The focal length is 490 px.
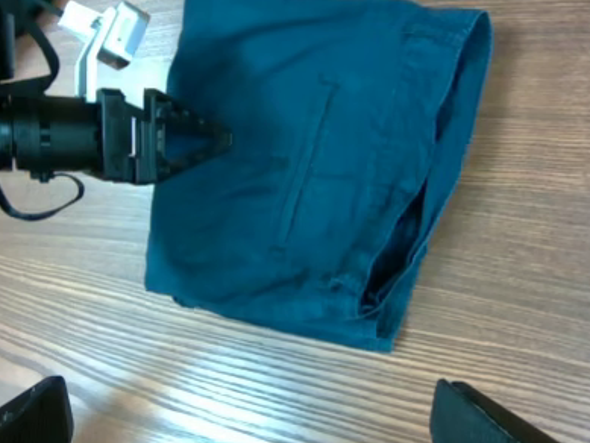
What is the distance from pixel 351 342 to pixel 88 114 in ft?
0.865

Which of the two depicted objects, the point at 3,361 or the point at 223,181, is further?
the point at 3,361

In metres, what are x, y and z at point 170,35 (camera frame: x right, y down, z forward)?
(-0.122, -0.181, 0.471)

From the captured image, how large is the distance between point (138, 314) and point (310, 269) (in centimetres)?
20.3

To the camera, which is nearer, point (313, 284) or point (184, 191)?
point (313, 284)

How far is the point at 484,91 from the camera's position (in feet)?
1.250

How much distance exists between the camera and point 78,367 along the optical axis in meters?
0.515

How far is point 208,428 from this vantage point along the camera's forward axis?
0.463 meters

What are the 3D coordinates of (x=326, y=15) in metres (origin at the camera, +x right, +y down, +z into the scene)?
(0.025, -0.163, 0.391)

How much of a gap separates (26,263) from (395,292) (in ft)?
1.354

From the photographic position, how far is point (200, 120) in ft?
1.184

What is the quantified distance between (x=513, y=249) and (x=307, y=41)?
22.5cm

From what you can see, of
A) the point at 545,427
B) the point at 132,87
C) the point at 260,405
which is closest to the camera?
the point at 545,427

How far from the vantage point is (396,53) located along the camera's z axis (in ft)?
1.231

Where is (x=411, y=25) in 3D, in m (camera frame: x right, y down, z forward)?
(0.086, -0.145, 0.369)

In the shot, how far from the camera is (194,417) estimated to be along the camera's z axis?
18.43 inches

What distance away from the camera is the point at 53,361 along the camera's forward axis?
0.527 metres

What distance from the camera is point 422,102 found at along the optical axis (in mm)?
369

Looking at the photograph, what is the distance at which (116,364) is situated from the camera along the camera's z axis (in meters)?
0.499

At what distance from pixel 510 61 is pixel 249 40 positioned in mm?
202

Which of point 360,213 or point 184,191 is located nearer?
point 360,213

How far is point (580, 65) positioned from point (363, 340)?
10.00 inches

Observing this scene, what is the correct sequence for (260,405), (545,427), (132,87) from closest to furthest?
(545,427) → (260,405) → (132,87)
